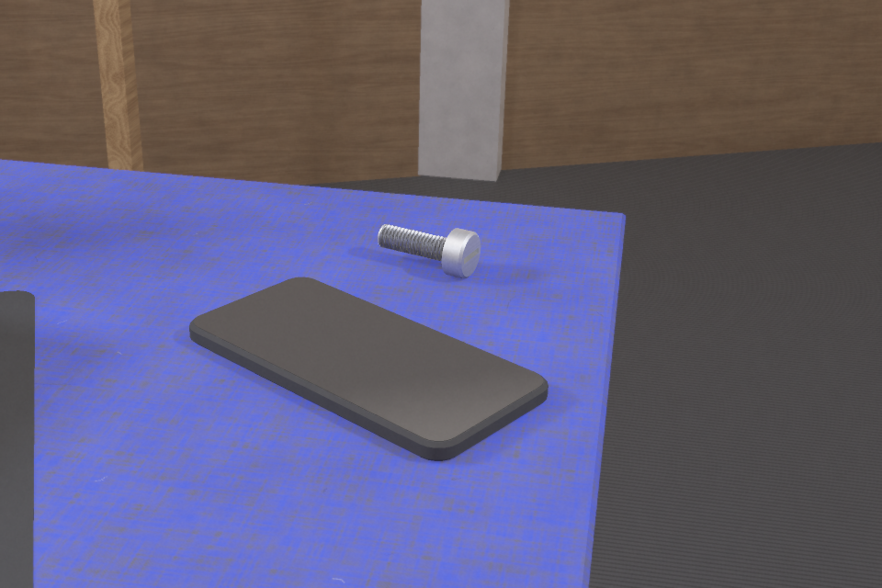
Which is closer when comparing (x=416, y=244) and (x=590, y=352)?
(x=590, y=352)

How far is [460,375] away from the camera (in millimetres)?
487

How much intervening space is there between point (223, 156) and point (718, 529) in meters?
1.702

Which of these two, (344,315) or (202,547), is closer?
(202,547)

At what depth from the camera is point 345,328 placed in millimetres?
520

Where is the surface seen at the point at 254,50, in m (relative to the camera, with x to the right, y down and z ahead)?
(-0.454, -0.592, 3.005)

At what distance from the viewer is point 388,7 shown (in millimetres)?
3054

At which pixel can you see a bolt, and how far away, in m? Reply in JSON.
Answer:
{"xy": [446, 251], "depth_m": 0.578}

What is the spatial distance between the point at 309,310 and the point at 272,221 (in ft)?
0.409

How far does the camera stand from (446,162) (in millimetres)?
3237

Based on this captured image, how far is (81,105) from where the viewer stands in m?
2.946

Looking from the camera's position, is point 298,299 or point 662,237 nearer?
point 298,299

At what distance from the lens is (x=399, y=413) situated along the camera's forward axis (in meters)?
0.459

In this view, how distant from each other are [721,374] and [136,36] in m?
1.571

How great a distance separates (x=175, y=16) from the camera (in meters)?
2.919

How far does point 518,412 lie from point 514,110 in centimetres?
284.9

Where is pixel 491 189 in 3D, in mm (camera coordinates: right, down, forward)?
(131, -269, 3190)

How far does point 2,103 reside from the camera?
2894 mm
